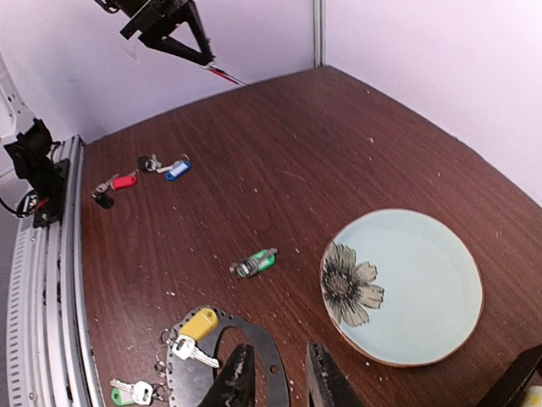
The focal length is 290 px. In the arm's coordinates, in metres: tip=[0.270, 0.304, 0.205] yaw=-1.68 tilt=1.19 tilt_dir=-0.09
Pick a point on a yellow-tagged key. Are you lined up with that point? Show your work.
Yellow-tagged key: pixel (201, 324)
Going straight down, the gripper lands at: (289, 402)
Error right in the image ≈ -0.090 m
Error up in the image ≈ 0.082 m
Image right, in the arm's axes = (cos(yaw), sin(yaw)) = (cos(-1.68), sin(-1.68)) = (-0.109, -0.994)
Image up, in the arm's axes = (-sin(yaw), cos(yaw)) = (0.994, -0.109)
Move = error right * image right + error up * image up = -0.090 * (-0.109, -0.994) + 0.082 * (0.994, -0.109) = (0.091, 0.081) m
New position = tip + move = (0.270, 0.304) + (0.091, 0.081) = (0.361, 0.385) m
Distance to move = sqrt(0.091^2 + 0.081^2) = 0.122 m
Lined up (within 0.02 m)? 0.122 >= 0.02, so no
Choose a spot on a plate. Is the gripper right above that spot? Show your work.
Plate: pixel (401, 283)
Going straight down, the gripper lands at: (289, 402)
Error right in the image ≈ 0.133 m
Error up in the image ≈ 0.116 m
Image right, in the arm's axes = (cos(yaw), sin(yaw)) = (cos(-1.68), sin(-1.68)) = (-0.109, -0.994)
Image up, in the arm's axes = (-sin(yaw), cos(yaw)) = (0.994, -0.109)
Move = error right * image right + error up * image up = 0.133 * (-0.109, -0.994) + 0.116 * (0.994, -0.109) = (0.101, -0.145) m
New position = tip + move = (0.270, 0.304) + (0.101, -0.145) = (0.371, 0.159) m
Distance to move = sqrt(0.101^2 + (-0.145)^2) = 0.177 m
Lined up (within 0.02 m)? 0.177 >= 0.02, so no
